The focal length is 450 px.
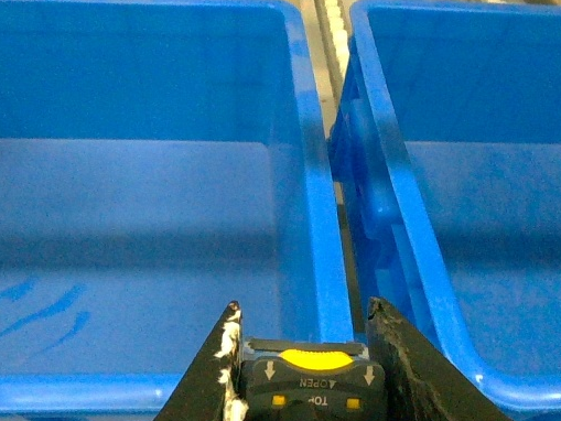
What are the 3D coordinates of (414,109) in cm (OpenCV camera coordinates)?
(13.8, -10.4, 46.6)

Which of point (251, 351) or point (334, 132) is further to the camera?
point (334, 132)

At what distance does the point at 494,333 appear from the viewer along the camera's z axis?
0.382 meters

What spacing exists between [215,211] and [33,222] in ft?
0.560

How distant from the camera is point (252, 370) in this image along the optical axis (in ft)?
0.280

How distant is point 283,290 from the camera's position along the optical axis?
0.370m

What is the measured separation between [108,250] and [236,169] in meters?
0.150

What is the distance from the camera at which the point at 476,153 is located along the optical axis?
50.5 centimetres

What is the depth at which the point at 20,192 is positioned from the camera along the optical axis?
0.431 metres

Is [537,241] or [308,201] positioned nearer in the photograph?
[308,201]

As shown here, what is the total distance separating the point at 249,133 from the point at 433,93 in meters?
0.191

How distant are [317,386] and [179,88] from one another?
0.391 meters

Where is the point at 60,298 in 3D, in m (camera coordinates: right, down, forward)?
(-0.186, 0.074, 0.369)

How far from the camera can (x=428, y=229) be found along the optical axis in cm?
23.7

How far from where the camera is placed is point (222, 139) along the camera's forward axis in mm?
481

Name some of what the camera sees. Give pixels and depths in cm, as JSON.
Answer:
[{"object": "black button switch block", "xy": [310, 386], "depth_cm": 7.9}]

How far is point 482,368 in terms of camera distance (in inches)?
7.56
